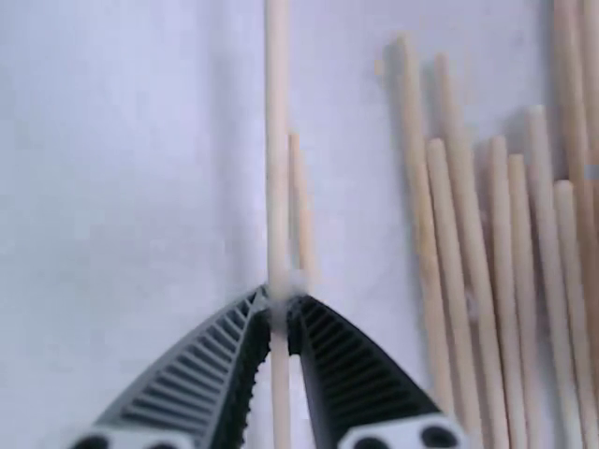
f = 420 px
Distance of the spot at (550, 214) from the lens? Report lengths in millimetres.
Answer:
Approximately 128 millimetres.
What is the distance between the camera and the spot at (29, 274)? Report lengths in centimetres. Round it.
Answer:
Somewhere near 14 centimetres.
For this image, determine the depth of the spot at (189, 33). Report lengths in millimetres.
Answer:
Around 120 millimetres.
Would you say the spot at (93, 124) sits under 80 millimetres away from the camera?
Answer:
nope
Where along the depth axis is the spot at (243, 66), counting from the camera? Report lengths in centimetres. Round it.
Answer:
12 centimetres from the camera.
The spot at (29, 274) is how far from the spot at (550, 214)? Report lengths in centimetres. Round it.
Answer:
About 17 centimetres.
